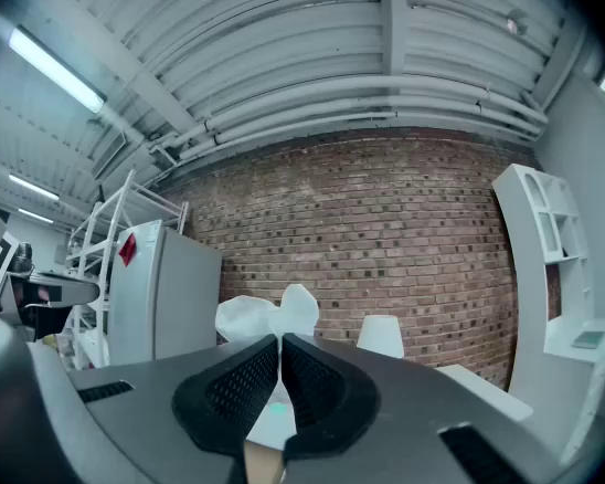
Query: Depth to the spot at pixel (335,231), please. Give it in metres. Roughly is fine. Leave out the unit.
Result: 1.07
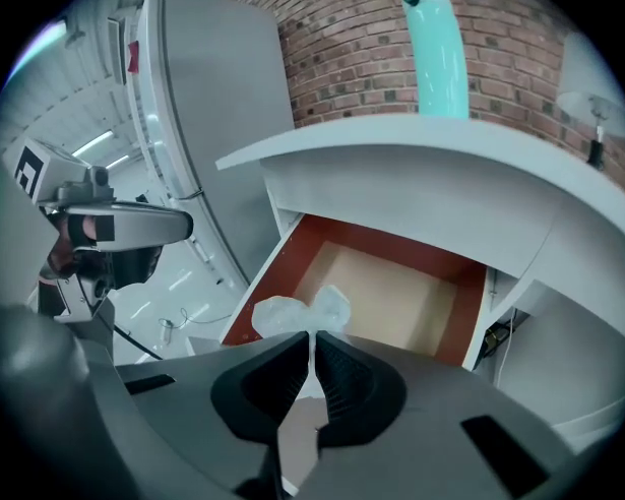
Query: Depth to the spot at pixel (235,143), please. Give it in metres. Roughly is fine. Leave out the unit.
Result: 0.44
